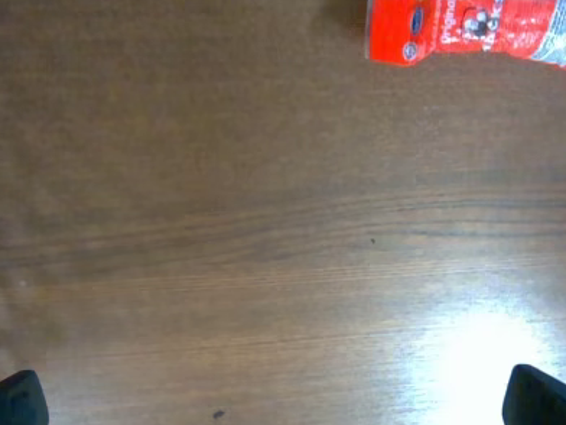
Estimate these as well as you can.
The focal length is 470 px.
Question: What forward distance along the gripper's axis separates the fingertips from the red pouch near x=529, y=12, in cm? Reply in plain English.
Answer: Along where the gripper points, the separation between its tips and the red pouch near x=529, y=12 is 22.0cm.

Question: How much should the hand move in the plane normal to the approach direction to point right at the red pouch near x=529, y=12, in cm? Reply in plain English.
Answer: In the end effector's frame, pointing the fingers straight at the red pouch near x=529, y=12 calls for a shift of 14.3cm right and 6.6cm up.

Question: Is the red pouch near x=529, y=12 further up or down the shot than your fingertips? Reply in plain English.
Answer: In the shot, the red pouch near x=529, y=12 appears further up.

